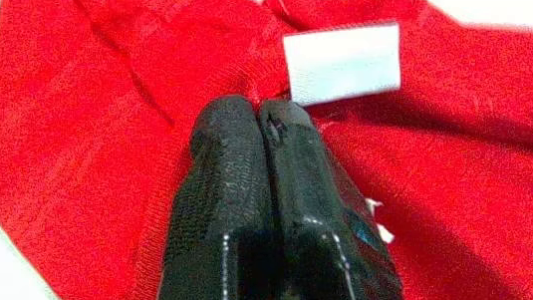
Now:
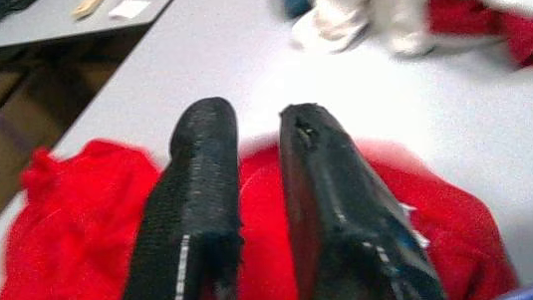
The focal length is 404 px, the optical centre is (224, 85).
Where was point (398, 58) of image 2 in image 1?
out of view
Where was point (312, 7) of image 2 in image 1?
out of view
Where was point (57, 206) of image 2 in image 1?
out of view
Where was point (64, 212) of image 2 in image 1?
out of view
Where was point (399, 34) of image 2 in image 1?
out of view
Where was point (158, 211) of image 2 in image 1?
on the gripper
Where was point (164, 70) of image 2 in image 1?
out of view
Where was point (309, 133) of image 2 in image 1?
on the gripper
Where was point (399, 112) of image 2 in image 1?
out of view
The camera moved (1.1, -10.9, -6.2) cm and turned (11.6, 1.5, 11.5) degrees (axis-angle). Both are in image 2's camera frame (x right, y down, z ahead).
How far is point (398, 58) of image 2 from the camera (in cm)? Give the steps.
Match in image 1: out of view, so can't triangulate
Depth ≈ 40.2 cm
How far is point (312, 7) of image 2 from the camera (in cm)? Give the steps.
Match in image 1: out of view, so can't triangulate
Depth ≈ 50.8 cm
